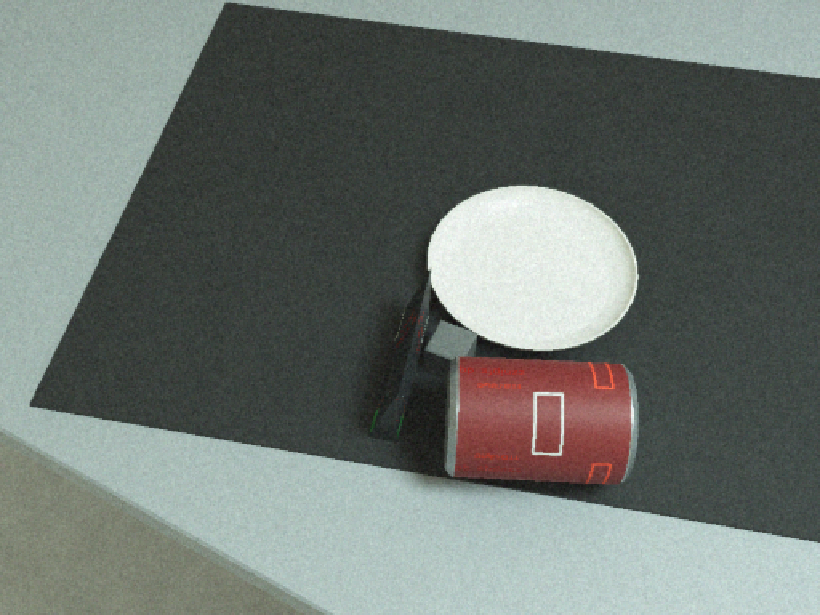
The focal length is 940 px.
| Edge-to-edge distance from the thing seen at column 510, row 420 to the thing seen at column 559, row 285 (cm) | 3.0 |
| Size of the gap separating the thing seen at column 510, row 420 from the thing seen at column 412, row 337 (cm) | 2.4 |
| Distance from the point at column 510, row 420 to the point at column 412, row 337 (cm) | 8.6 |
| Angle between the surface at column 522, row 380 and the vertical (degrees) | 81 |
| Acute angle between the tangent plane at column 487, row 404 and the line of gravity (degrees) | 72 |
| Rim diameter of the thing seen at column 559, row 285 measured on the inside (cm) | 14.9 |
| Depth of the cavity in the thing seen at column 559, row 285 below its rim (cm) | 1.4 |
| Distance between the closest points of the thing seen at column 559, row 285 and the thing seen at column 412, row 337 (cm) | 0.9 |
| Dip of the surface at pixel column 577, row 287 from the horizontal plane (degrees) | 0 |
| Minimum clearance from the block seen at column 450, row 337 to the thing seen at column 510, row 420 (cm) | 0.9 |
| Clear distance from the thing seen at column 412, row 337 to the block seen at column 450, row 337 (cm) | 0.5 |
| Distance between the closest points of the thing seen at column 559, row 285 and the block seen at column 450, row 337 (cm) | 0.5 |
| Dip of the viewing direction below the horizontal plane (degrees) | 54 |
